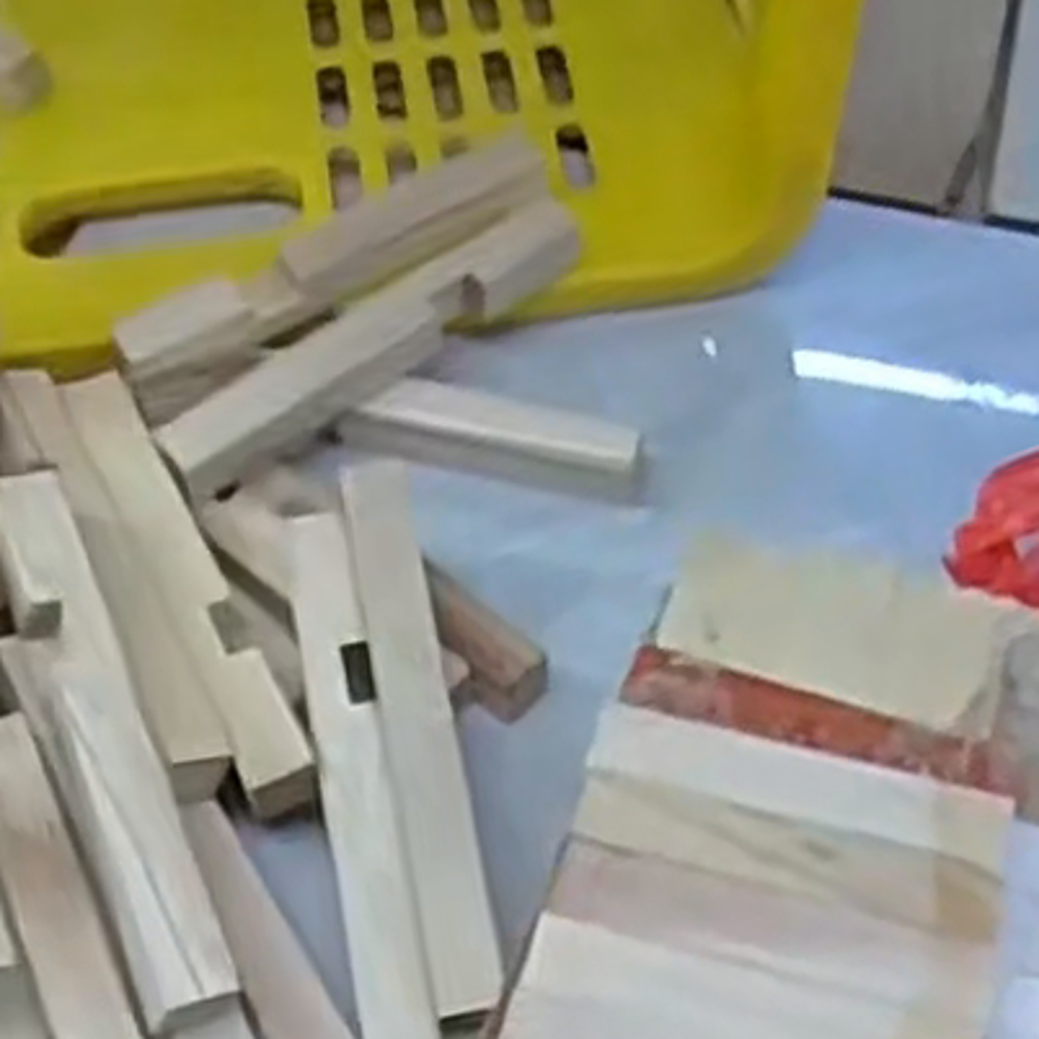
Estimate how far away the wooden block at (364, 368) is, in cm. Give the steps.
Opposite edges: (176, 468), (572, 217)
Physical span: about 14.2 cm
Span in pixels = sqrt((572 - 176)^2 + (468 - 217)^2) = 469 px
Focal length: about 1800 px
Depth = focal length * physical span / span in pixels = 1800 * 14.2 / 469 = 54.5 cm
